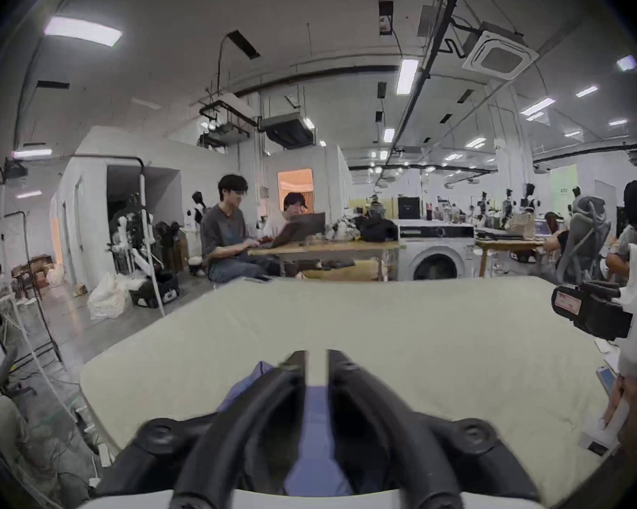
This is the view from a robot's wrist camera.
[request] Which sits in front relative to the camera, point (286, 187) or point (244, 224)?
[reply] point (244, 224)
[request] Which sits in front relative to the camera, point (281, 291) or point (168, 242)?
[reply] point (281, 291)
[request] Which sits in front relative to the camera, point (230, 274) or point (427, 370)?
[reply] point (427, 370)
